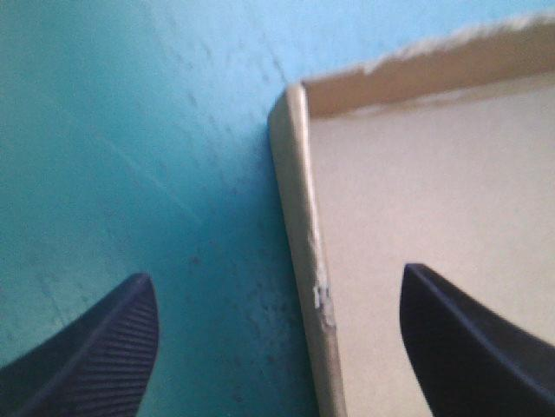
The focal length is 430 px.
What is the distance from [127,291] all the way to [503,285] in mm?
202

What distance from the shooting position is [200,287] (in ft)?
0.720

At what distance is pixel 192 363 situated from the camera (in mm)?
224

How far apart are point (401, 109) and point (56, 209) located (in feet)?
0.587

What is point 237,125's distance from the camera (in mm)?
216

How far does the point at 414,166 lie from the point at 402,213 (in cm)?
2.5

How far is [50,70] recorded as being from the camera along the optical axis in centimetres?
20.9

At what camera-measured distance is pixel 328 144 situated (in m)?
0.216

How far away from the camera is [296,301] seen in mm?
224

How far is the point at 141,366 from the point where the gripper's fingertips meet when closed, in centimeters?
3.9

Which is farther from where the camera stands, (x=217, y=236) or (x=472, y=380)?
(x=217, y=236)

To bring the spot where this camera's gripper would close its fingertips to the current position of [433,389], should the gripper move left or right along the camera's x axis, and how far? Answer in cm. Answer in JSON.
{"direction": "right", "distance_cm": 3.5}

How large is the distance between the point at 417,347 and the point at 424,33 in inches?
6.65

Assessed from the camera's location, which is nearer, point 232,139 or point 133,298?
point 133,298

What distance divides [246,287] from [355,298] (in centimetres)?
5.7

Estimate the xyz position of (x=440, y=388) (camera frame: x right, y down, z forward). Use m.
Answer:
(0.037, 0.045, 0.096)

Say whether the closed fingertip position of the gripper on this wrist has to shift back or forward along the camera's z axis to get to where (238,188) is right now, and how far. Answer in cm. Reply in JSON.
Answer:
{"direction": "forward", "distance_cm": 9.8}

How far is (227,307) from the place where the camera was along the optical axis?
221 millimetres

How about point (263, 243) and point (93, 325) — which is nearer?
point (93, 325)

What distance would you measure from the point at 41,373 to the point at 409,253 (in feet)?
0.611

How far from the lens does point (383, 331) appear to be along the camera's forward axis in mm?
225

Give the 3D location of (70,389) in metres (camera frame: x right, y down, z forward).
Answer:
(-0.034, 0.034, 0.073)

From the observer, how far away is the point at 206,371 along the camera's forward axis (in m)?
0.224

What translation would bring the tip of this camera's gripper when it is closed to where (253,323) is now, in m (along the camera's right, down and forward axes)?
(-0.012, 0.039, 0.103)

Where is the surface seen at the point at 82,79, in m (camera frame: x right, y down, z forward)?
(-0.093, -0.052, 0.210)
